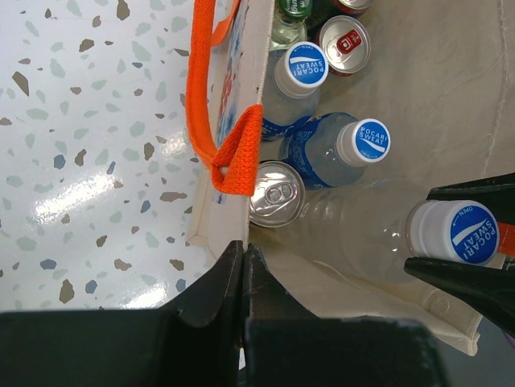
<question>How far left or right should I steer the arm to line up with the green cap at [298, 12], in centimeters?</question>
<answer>right by 3.6 centimeters</answer>
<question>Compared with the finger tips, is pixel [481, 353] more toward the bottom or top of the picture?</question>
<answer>bottom</answer>
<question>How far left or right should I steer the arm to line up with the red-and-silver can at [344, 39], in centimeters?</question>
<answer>right by 8.3 centimeters</answer>
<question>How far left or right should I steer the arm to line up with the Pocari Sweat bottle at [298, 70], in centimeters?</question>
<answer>right by 3.1 centimeters</answer>
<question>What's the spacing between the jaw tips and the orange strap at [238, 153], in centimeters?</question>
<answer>4.5 centimeters</answer>
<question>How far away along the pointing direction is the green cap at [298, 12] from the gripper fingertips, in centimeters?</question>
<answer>18.0 centimeters</answer>
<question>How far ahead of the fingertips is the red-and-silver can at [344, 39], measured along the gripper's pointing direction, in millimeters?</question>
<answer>212 millimeters</answer>
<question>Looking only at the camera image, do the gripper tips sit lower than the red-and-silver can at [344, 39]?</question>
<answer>yes</answer>
